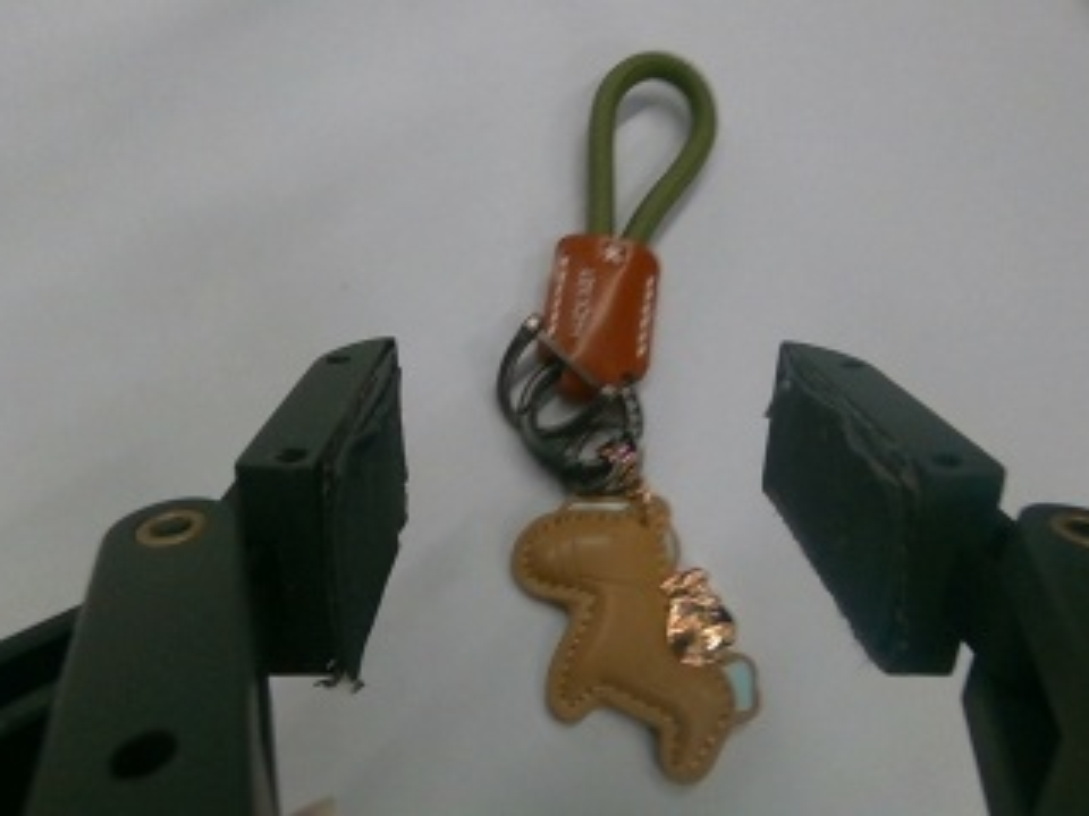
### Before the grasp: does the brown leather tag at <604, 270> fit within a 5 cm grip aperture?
yep

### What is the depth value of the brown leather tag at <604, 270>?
roughly 17.0 cm

